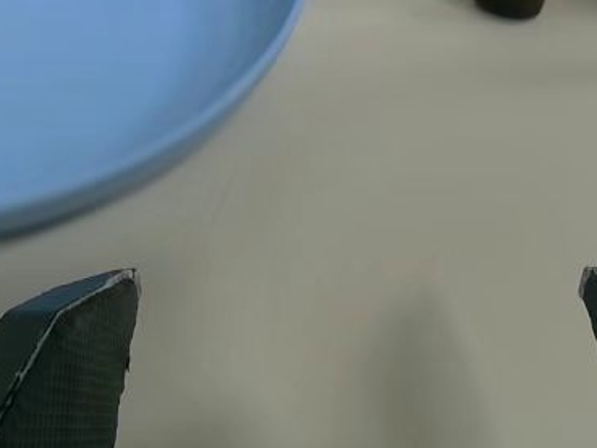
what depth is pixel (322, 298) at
About 0.141 m
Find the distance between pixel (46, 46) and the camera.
About 0.183 m
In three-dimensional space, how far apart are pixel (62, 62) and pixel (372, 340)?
About 0.116 m
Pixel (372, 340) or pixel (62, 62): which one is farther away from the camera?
Pixel (62, 62)
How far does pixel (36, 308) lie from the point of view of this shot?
About 0.079 m
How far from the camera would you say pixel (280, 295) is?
About 0.141 m
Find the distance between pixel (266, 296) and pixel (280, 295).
About 0.003 m
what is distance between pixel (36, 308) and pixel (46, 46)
About 0.127 m
